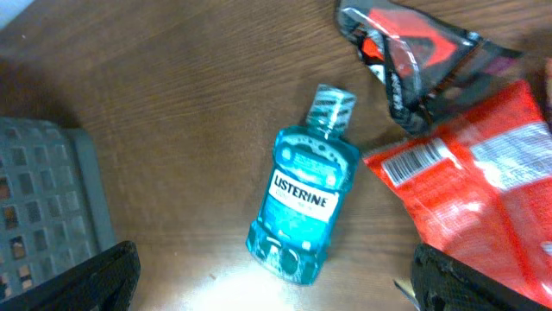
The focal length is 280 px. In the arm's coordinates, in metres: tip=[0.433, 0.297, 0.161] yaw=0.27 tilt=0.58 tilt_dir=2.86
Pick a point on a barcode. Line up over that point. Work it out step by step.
Barcode: at (405, 165)
Where the gripper would land: (369, 172)
Gap right in the image ≈ 0.030 m
Gap up in the image ≈ 0.014 m
Image right, in the arm's axes = (cos(yaw), sin(yaw)) = (cos(0.27), sin(0.27)) = (0.964, 0.267)
Image up, in the arm's axes = (-sin(yaw), cos(yaw)) = (-0.267, 0.964)
Move = gap right × image right + gap up × image up = 0.030 × (0.964, 0.267) + 0.014 × (-0.267, 0.964) = (0.025, 0.022) m
New position = tip + move = (0.433, 0.297) + (0.025, 0.022) = (0.458, 0.319) m
Length of the move = √(0.025² + 0.022²) = 0.033 m
Lined up to begin with (within 0.02 m)? 0.033 ≥ 0.02, so no
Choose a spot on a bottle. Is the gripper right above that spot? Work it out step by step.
Bottle: at (315, 159)
Where the gripper would land: (369, 172)
Gap right in the image ≈ -0.035 m
Gap up in the image ≈ 0.014 m
Image right, in the arm's axes = (cos(yaw), sin(yaw)) = (cos(0.27), sin(0.27)) = (0.964, 0.267)
Image up, in the arm's axes = (-sin(yaw), cos(yaw)) = (-0.267, 0.964)
Move = gap right × image right + gap up × image up = -0.035 × (0.964, 0.267) + 0.014 × (-0.267, 0.964) = (-0.037, 0.004) m
New position = tip + move = (0.433, 0.297) + (-0.037, 0.004) = (0.396, 0.301) m
Length of the move = √((-0.037)² + 0.004²) = 0.037 m
Lined up (within 0.02 m)? 0.037 ≥ 0.02, so no
